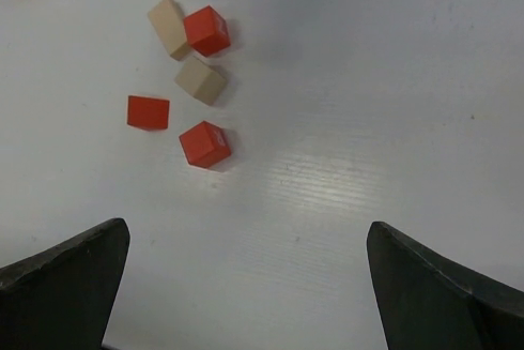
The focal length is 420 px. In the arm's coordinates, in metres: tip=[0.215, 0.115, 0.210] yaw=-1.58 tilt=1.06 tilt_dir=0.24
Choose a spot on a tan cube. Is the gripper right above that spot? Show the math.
Tan cube: pixel (196, 77)
Where the gripper would land: (360, 233)
Offset right in the image ≈ -0.132 m
Offset up in the image ≈ 0.135 m
Image right, in the arm's axes = (cos(yaw), sin(yaw)) = (cos(-1.58), sin(-1.58)) = (-0.009, -1.000)
Image up, in the arm's axes = (-sin(yaw), cos(yaw)) = (1.000, -0.009)
Move = offset right * image right + offset up * image up = -0.132 * (-0.009, -1.000) + 0.135 * (1.000, -0.009) = (0.136, 0.131) m
Goal = tip + move = (0.215, 0.115) + (0.136, 0.131) = (0.351, 0.246) m
Length of the move = sqrt(0.136^2 + 0.131^2) = 0.189 m
Lined up (within 0.02 m)? 0.189 >= 0.02, so no
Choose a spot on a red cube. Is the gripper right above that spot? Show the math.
Red cube: pixel (207, 37)
Where the gripper would land: (360, 233)
Offset right in the image ≈ -0.123 m
Offset up in the image ≈ 0.172 m
Image right, in the arm's axes = (cos(yaw), sin(yaw)) = (cos(-1.58), sin(-1.58)) = (-0.009, -1.000)
Image up, in the arm's axes = (-sin(yaw), cos(yaw)) = (1.000, -0.009)
Move = offset right * image right + offset up * image up = -0.123 * (-0.009, -1.000) + 0.172 * (1.000, -0.009) = (0.173, 0.121) m
Goal = tip + move = (0.215, 0.115) + (0.173, 0.121) = (0.388, 0.236) m
Length of the move = sqrt(0.173^2 + 0.121^2) = 0.211 m
Lined up (within 0.02 m)? 0.211 >= 0.02, so no
